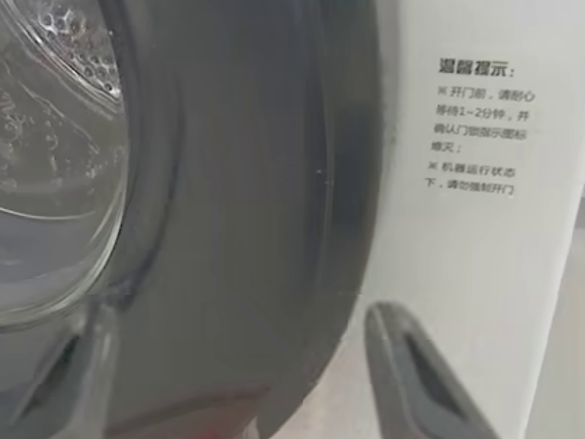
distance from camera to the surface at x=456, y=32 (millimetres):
203
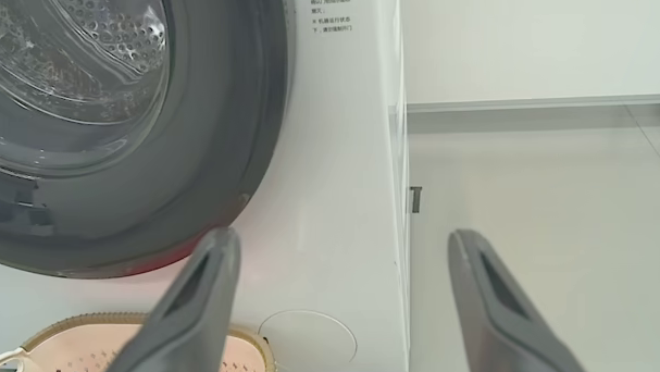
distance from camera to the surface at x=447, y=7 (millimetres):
935
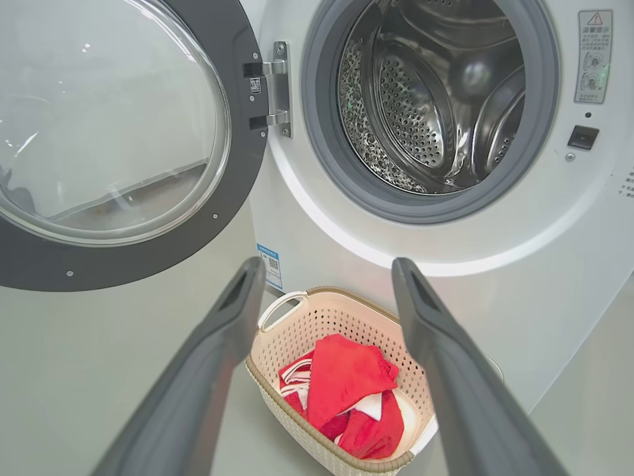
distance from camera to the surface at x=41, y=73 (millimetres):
281
